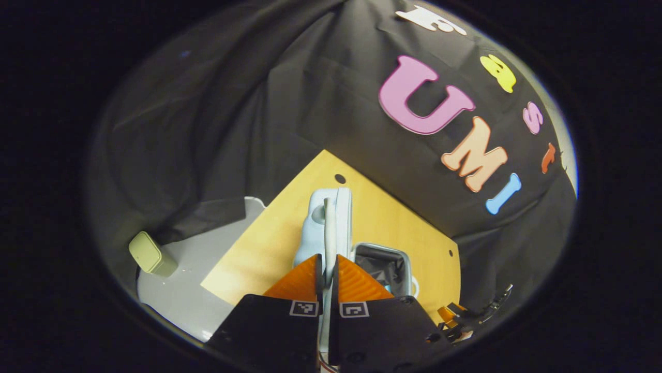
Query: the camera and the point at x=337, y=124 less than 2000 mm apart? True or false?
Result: True.
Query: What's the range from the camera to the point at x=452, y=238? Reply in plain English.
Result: I'd estimate 815 mm.
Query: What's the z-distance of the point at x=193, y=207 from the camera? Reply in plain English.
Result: Roughly 617 mm from the viewpoint.
